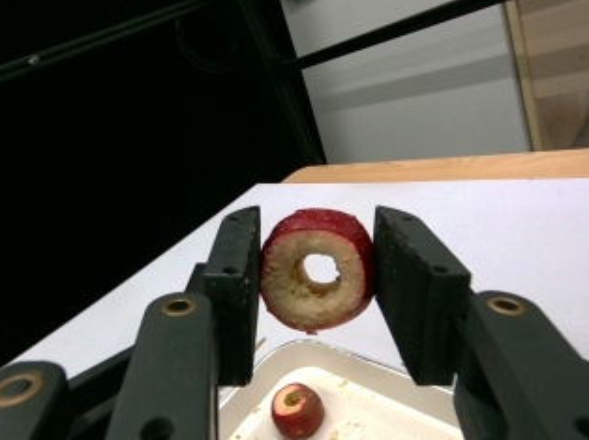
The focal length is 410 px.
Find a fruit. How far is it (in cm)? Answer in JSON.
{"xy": [299, 407], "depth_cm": 22.1}
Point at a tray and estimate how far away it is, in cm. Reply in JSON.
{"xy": [377, 407], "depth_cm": 22.2}
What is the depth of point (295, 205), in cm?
52.8
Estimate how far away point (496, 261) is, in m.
0.288
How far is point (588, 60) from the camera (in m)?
1.194
